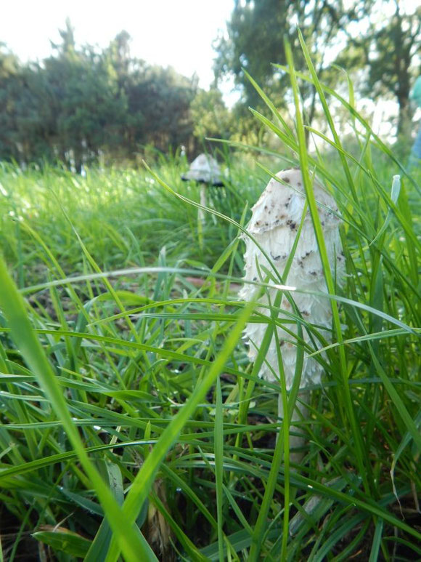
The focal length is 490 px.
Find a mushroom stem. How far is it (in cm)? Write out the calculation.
Pixel: (202, 203)
Edge pixels: (202, 223), (203, 183)
Span in pixels = √((203 − 202)² + (223 − 183)²) = 40 px
Actual span ≈ 7.0 cm
Distance = focal length × actual span / span in pixels = 490 × 7.0 / 40 = 85.8 cm
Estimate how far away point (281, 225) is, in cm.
39.8
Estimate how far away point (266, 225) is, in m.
0.401
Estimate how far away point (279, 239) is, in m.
0.401
